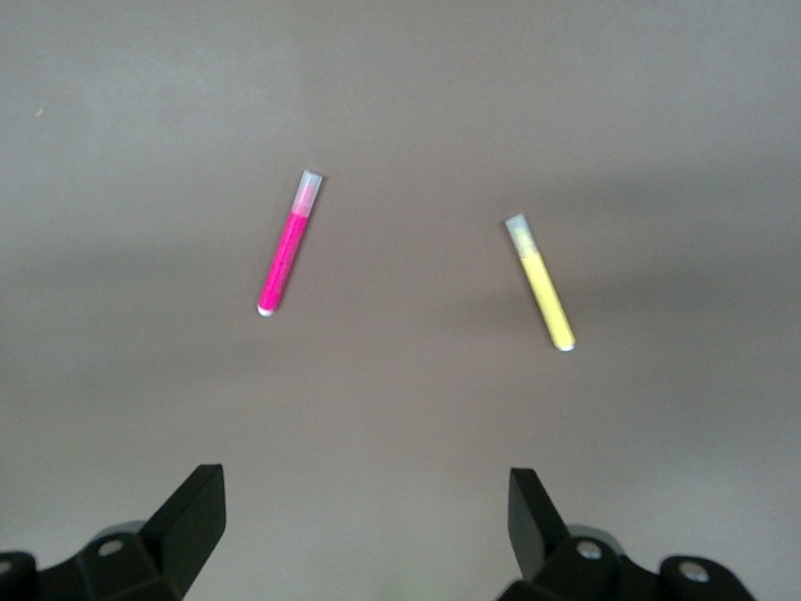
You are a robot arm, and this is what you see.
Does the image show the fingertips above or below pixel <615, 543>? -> above
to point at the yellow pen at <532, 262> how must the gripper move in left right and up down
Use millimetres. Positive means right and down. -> [124, -64]
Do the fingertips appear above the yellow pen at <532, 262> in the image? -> no
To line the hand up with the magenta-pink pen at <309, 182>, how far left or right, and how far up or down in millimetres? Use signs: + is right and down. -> [-63, -130]
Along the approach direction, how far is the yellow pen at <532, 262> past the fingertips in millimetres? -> 260
